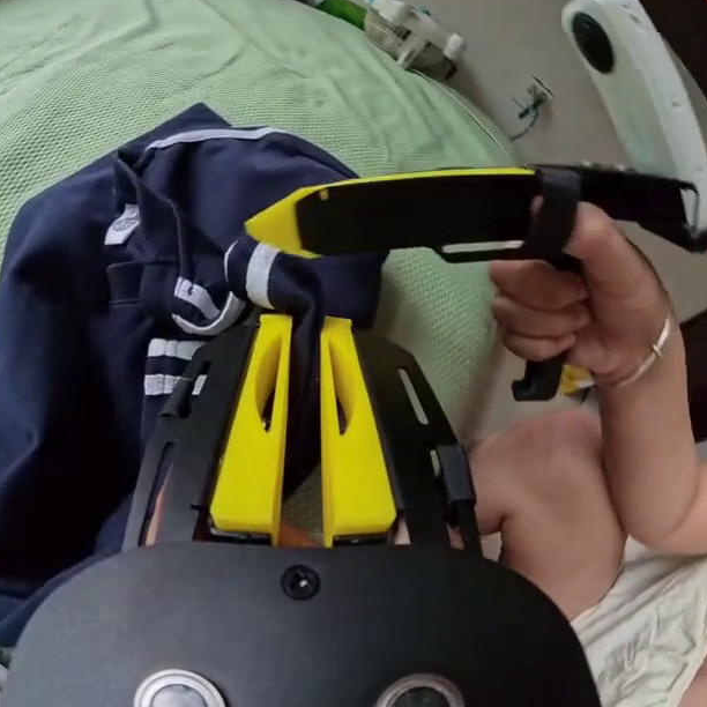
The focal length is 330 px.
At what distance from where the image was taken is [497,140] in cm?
63.5

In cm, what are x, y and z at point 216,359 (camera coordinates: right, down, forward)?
(-4.2, 0.2, 9.4)

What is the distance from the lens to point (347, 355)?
106 millimetres

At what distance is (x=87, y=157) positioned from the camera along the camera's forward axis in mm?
188

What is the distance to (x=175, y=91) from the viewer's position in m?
0.252

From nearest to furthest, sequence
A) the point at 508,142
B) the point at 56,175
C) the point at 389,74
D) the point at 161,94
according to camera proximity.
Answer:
1. the point at 56,175
2. the point at 161,94
3. the point at 389,74
4. the point at 508,142

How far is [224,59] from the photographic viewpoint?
0.308 metres

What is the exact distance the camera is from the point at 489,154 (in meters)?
0.562

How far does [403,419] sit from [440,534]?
0.032m

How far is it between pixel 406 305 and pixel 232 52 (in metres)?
0.445

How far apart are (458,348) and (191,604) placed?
12.28 inches

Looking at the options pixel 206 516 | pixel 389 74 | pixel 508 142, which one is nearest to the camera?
pixel 206 516

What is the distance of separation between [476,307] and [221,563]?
36.5 cm

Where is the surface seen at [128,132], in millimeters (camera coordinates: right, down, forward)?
(-205, -208, 212)

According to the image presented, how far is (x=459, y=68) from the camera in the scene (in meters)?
0.718

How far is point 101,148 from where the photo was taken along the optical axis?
0.196 metres

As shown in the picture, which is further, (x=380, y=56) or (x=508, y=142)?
(x=508, y=142)

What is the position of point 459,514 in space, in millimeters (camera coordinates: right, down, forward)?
(25, 37, 70)

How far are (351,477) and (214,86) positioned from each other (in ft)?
1.413

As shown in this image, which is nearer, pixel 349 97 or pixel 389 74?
pixel 349 97

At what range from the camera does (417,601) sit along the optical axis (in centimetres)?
4.7

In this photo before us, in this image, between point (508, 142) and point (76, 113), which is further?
point (508, 142)

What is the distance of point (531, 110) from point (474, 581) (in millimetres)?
1103
